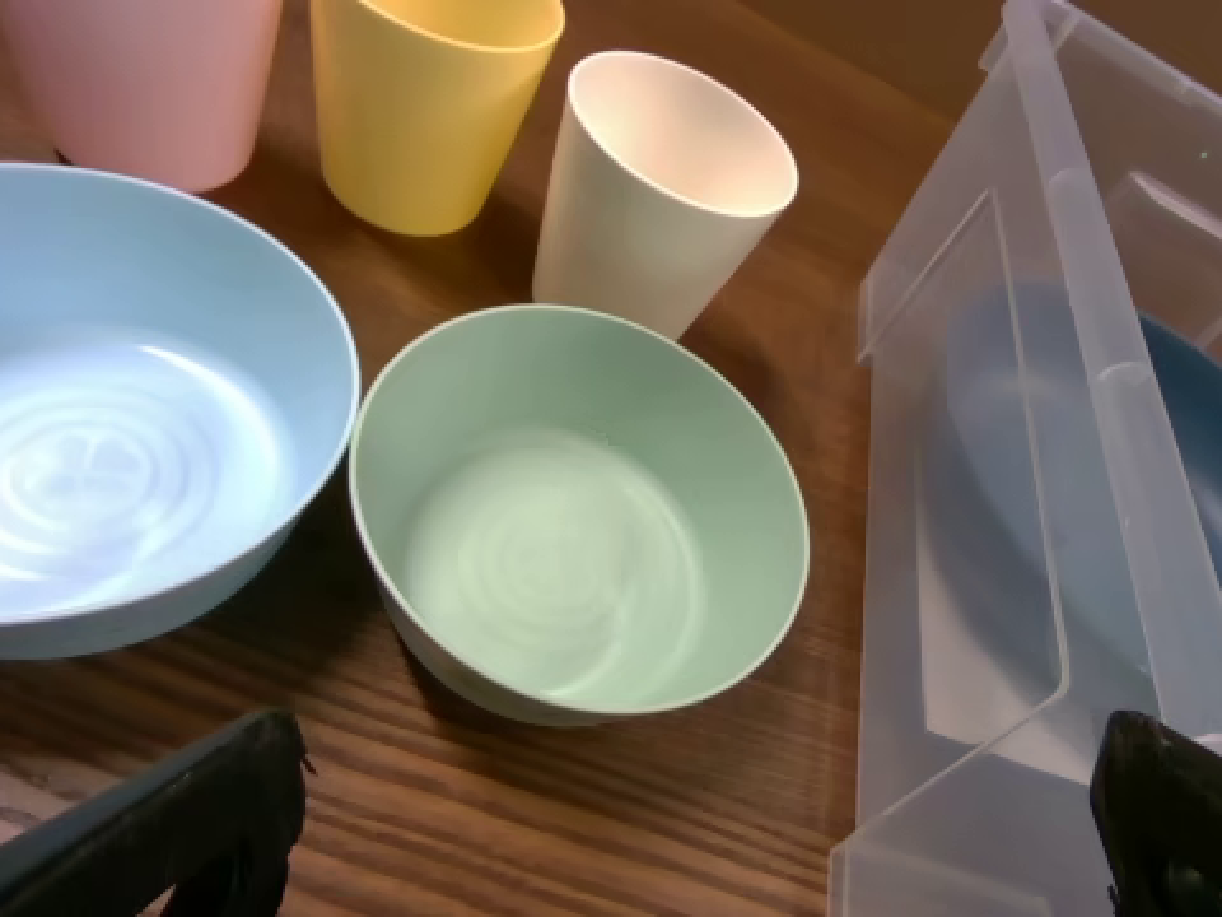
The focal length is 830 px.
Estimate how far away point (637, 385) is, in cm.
25.5
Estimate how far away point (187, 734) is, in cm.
18.0
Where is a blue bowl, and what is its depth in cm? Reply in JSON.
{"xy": [123, 357], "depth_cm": 21.8}
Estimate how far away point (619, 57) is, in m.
0.257
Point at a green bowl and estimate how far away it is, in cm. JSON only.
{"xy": [581, 508], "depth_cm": 25.3}
